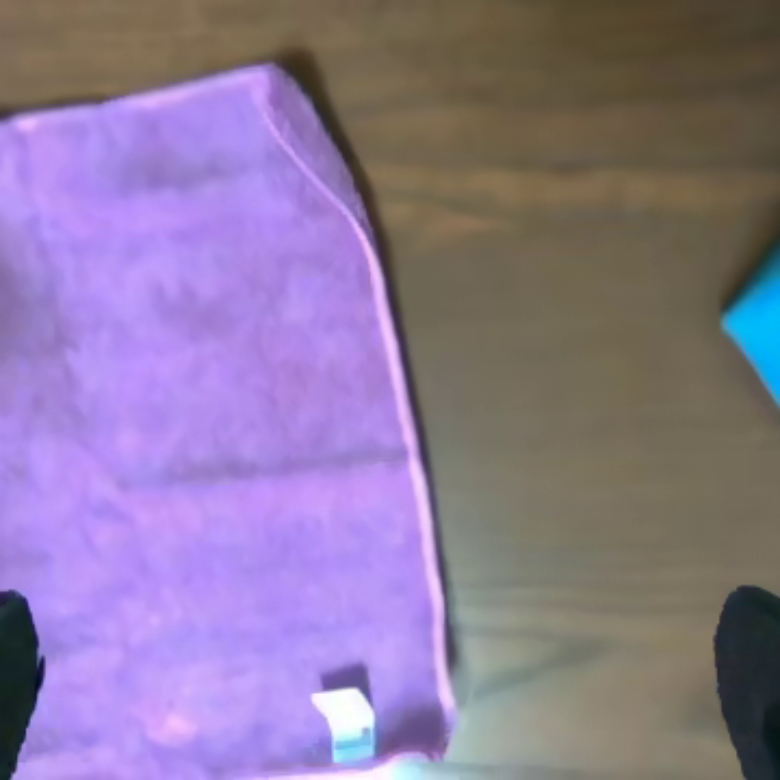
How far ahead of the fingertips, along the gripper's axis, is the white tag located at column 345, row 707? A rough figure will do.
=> roughly 15 cm
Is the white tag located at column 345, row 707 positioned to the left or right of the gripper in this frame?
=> left
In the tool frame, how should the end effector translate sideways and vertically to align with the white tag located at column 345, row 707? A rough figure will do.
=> left 1 cm and down 19 cm
